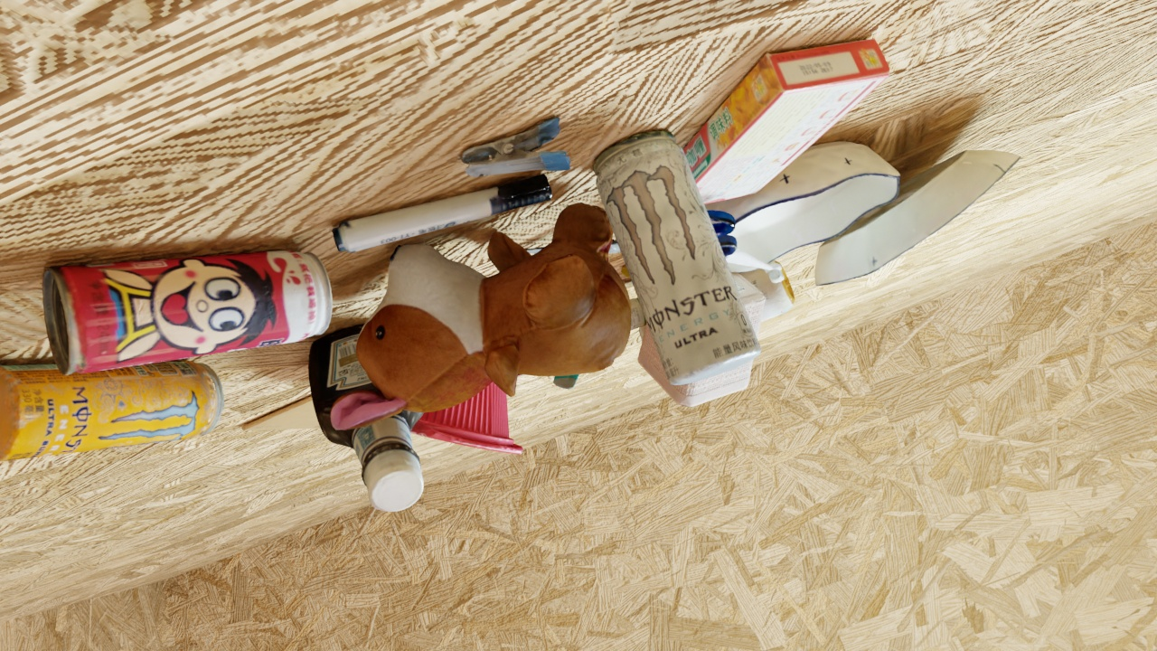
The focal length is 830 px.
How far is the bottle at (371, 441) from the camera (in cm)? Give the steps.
Endpoints: (314, 341), (420, 497)
True size ~ 13.8 cm
Apparent size = sqrt((420 - 314)**2 + (497 - 341)**2) = 189 px
Distance = focal length * true size / apparent size = 830 * 13.8 / 189 = 60.6 cm
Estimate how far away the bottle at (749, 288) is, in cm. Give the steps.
Endpoints: (634, 298), (794, 300)
True size ~ 19.6 cm
Apparent size = sqrt((794 - 634)**2 + (300 - 298)**2) = 160 px
Distance = focal length * true size / apparent size = 830 * 19.6 / 160 = 101.7 cm
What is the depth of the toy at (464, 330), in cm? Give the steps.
Endpoints: (337, 401), (630, 329)
True size ~ 19.8 cm
Apparent size = sqrt((630 - 337)**2 + (401 - 329)**2) = 302 px
Distance = focal length * true size / apparent size = 830 * 19.8 / 302 = 54.4 cm
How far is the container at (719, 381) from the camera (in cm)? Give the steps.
Endpoints: (643, 368), (764, 297)
True size ~ 13.8 cm
Apparent size = sqrt((764 - 643)**2 + (368 - 297)**2) = 140 px
Distance = focal length * true size / apparent size = 830 * 13.8 / 140 = 81.8 cm
